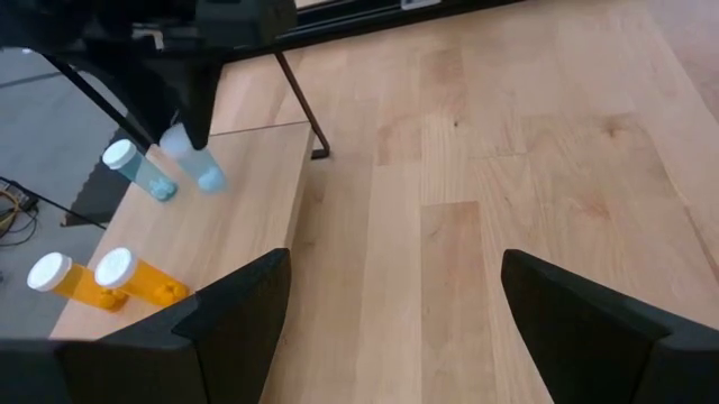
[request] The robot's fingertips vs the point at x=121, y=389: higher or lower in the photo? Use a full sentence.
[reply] The robot's fingertips are higher in the photo.
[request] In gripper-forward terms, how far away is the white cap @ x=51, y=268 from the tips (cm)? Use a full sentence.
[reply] Ignoring sideways offset, the white cap @ x=51, y=268 is ahead of the fingertips along the gripper's axis by 11.7 cm.
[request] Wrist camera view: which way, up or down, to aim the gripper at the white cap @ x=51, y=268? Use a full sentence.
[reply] In image space, the end effector points at the white cap @ x=51, y=268 after moving down.
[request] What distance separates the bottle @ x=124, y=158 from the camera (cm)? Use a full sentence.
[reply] The distance from the camera to the bottle @ x=124, y=158 is 29.7 cm.
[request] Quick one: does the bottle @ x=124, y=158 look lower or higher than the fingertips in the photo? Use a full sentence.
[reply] The bottle @ x=124, y=158 is higher in the photo.
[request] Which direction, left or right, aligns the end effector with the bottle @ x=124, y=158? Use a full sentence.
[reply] Relative to the end effector, the bottle @ x=124, y=158 falls on the left.
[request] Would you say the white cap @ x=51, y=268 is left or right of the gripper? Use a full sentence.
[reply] To reach the white cap @ x=51, y=268, the hand has to go left.
